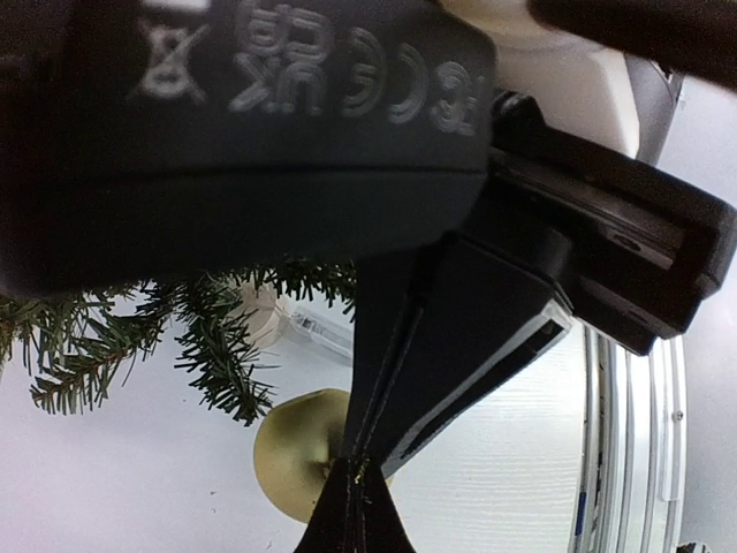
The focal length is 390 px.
**camera to the surface at <609, 224> distance pls
Use metres. Format: JSON**
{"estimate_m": 0.063}

**Please report the distance between the lens and the surface at <665, 293>. Use metres. Format: JSON**
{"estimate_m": 0.061}

**Give me the depth of the surface at <244, 491>. Use metres. Format: JSON**
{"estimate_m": 0.311}

**I want to know how far the surface at <668, 103> is from the camera. Use metres. Format: JSON**
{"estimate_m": 0.070}

**What's the range from the camera to the surface at <654, 432> (metres)? Format: JSON**
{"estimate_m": 0.282}

**What is the depth value of the surface at <446, 445> (metres)? Format: JSON**
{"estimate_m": 0.314}

**Compute the depth of the surface at <580, 194> in camera coordinates. Use metres. Format: JSON**
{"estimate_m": 0.066}

